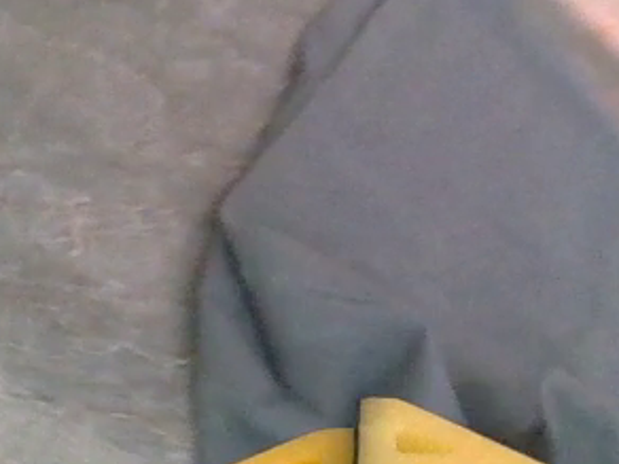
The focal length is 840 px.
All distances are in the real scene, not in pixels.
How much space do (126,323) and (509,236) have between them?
0.203 metres

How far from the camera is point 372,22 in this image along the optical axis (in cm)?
41.1

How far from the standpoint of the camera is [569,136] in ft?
1.528

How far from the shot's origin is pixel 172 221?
1.058 ft

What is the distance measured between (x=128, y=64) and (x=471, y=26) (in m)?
0.206

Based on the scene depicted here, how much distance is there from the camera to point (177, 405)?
0.303 m

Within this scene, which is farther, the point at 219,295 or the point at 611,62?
the point at 611,62

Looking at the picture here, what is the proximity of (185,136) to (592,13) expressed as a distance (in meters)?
0.305

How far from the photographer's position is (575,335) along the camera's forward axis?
419mm

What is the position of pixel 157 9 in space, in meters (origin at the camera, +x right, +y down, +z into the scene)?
(-0.064, -0.094, 0.347)

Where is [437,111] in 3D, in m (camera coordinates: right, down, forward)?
(0.065, -0.061, 0.416)

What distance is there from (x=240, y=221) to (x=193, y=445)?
0.286 feet

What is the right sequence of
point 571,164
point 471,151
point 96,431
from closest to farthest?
point 96,431, point 471,151, point 571,164

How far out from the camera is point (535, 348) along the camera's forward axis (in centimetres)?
40.2

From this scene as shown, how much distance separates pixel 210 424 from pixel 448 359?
0.118 m

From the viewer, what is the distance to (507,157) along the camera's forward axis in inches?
17.06

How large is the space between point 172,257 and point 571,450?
0.686 feet

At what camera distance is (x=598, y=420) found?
0.410 meters

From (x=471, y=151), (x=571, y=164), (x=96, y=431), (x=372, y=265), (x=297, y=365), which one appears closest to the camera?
(x=96, y=431)

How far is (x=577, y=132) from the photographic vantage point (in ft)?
1.545

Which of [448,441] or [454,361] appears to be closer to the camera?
[448,441]

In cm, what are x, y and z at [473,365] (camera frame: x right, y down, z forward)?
(7.4, 5.9, 37.9)
